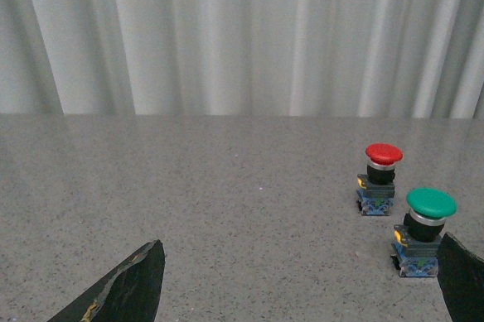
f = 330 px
Operator: I need to know which of the red-capped push button located at (382, 153) and the green-capped push button located at (432, 203) is closer to the gripper fingertips.
Robot: the green-capped push button
